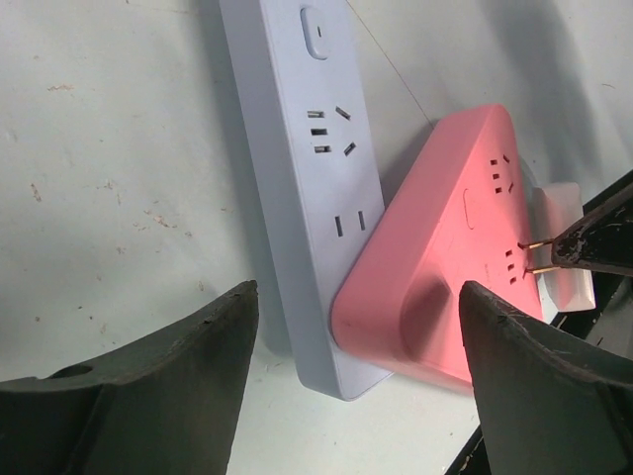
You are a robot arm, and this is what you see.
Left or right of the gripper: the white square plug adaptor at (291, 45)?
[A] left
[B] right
A
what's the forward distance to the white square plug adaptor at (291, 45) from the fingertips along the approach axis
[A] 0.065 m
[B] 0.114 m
A
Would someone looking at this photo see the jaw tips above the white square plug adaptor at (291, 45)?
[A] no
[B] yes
A
